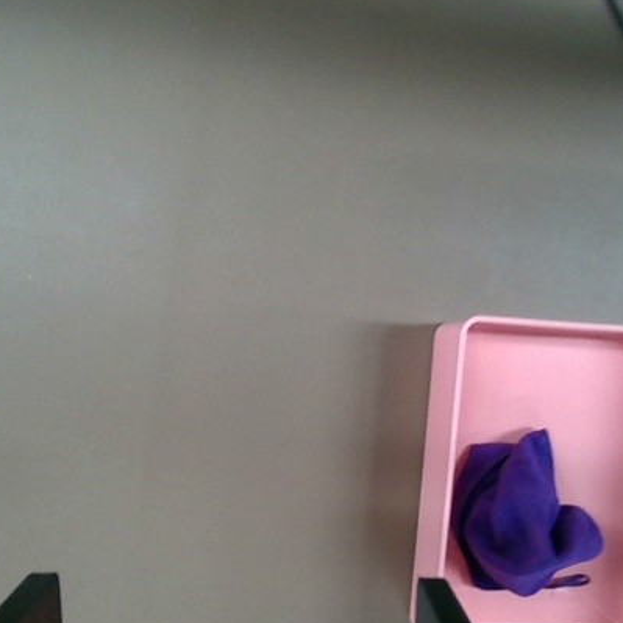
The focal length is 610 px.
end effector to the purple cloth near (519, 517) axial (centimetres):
34
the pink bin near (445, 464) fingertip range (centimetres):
36
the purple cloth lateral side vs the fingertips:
right
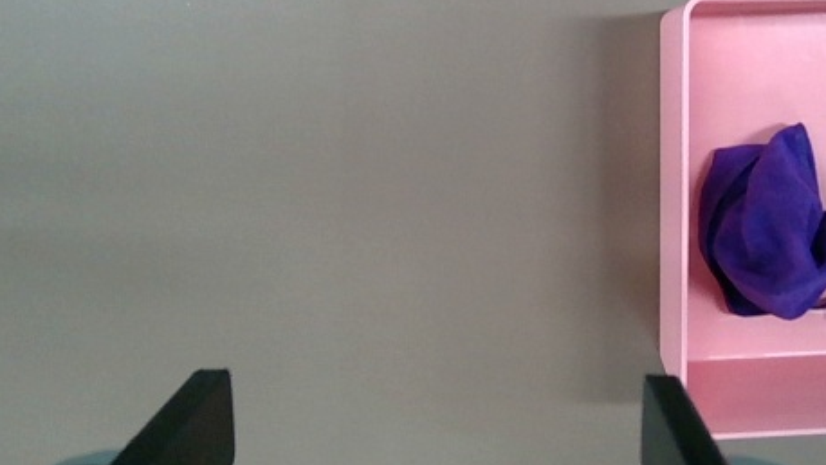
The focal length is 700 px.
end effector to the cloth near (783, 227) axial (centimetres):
33
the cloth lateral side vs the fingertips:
right
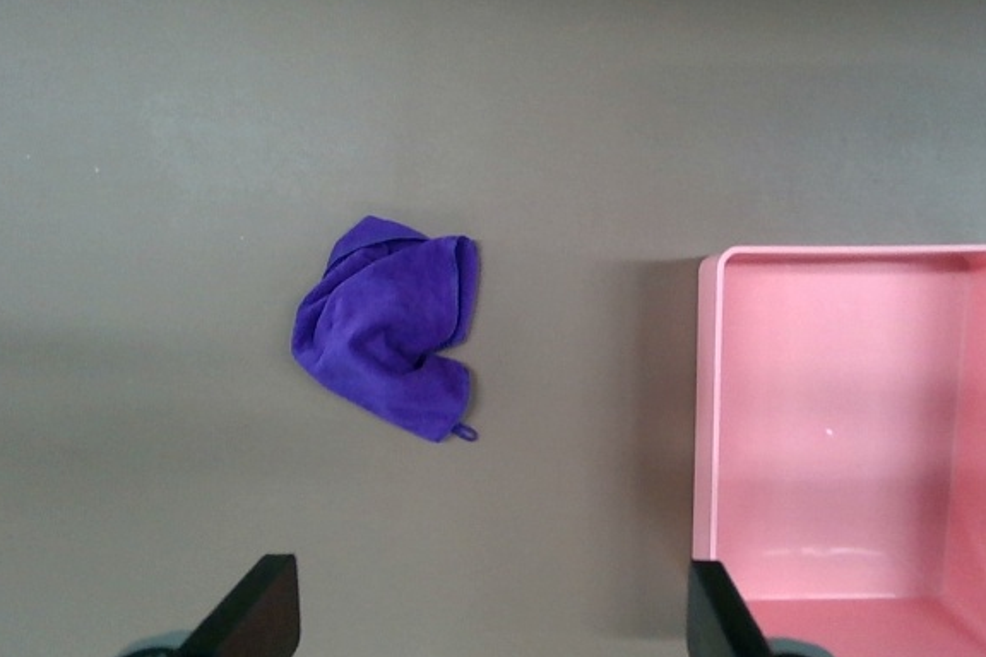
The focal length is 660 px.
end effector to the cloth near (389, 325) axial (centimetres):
34
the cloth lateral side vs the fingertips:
left
